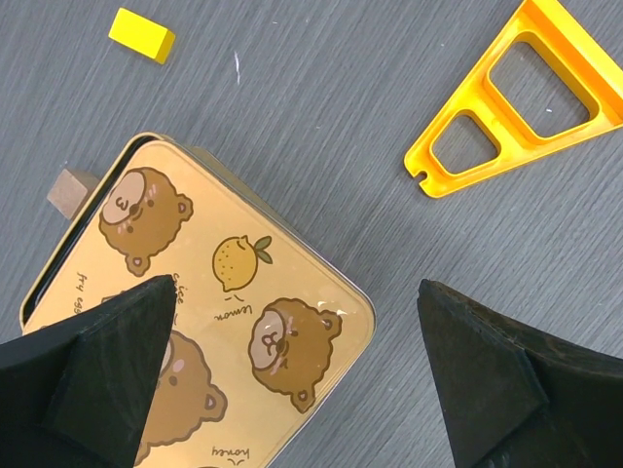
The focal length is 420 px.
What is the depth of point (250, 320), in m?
0.249
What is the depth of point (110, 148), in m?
0.352
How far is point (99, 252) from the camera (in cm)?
26.9
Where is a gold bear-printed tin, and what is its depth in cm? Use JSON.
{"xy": [273, 331], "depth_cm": 24.6}
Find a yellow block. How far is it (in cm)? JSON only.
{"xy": [137, 33], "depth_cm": 32.7}
